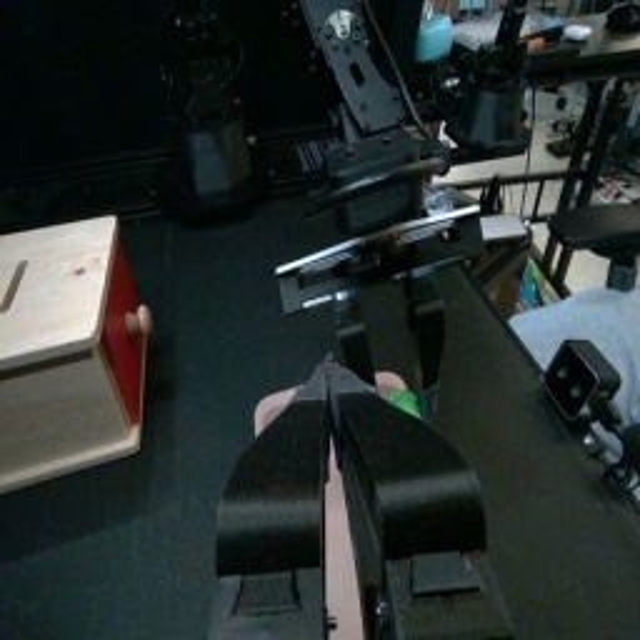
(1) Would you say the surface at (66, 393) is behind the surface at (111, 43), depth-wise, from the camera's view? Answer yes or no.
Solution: No.
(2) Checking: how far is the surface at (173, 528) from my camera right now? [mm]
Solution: 335 mm from the camera.
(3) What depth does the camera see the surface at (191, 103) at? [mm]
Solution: It's about 590 mm away.
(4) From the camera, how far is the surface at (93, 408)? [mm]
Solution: Approximately 352 mm.
